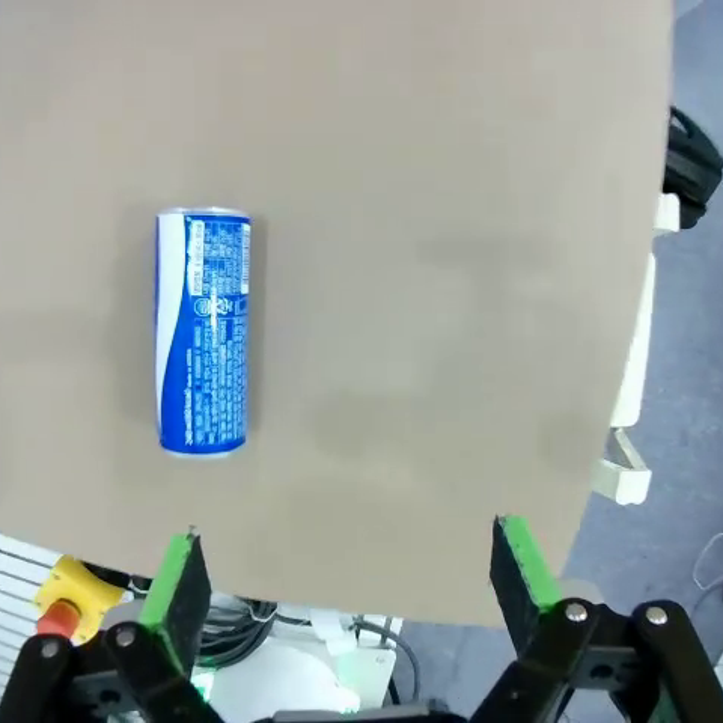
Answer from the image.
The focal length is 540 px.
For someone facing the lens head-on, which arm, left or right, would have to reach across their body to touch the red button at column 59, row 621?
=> left
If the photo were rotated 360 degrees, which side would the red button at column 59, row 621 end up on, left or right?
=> left
